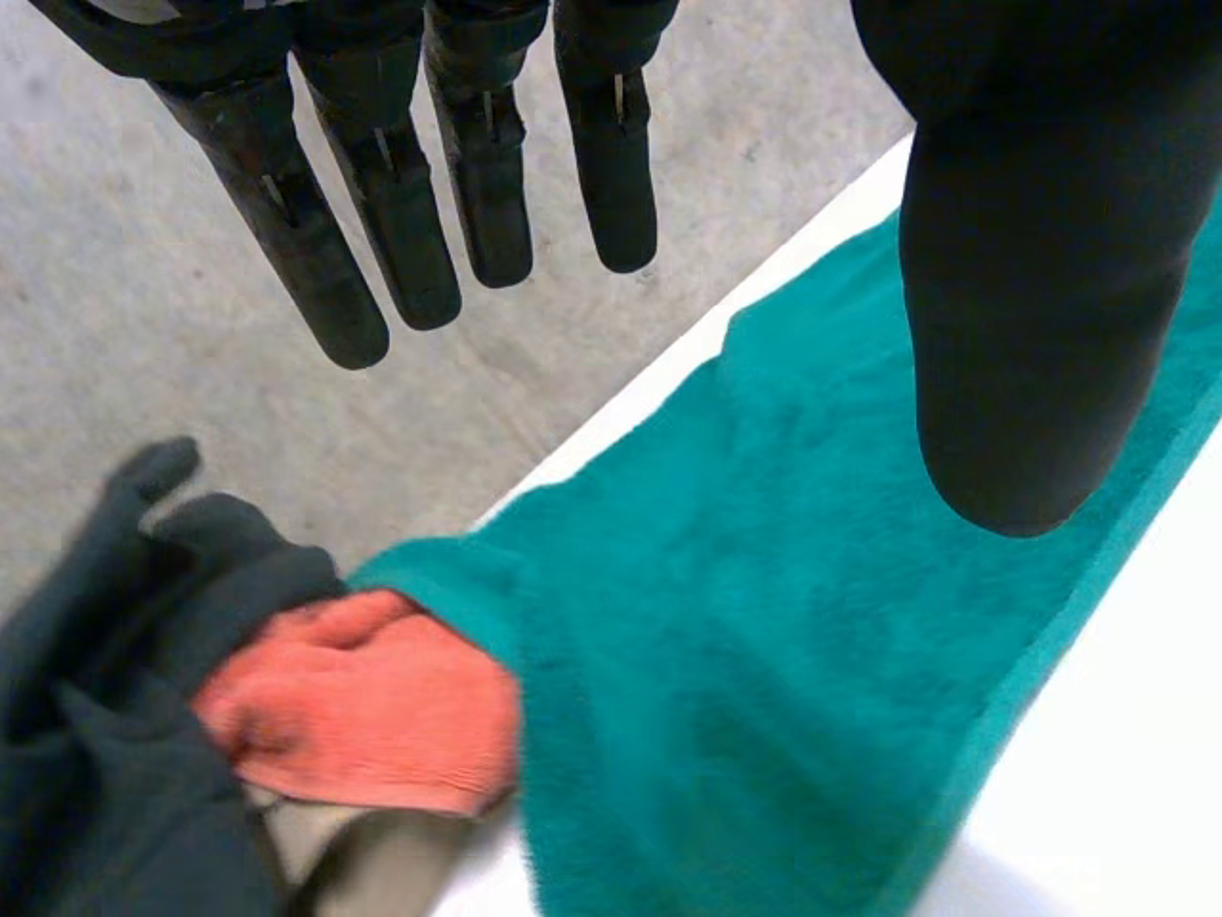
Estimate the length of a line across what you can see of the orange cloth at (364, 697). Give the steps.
Physical span: about 13.8 cm
Endpoints: (206, 683), (518, 711)
Span in pixels = sqrt((518 - 206)^2 + (711 - 683)^2) = 313 px
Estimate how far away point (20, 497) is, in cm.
57.4
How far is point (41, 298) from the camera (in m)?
0.575
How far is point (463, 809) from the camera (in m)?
0.271
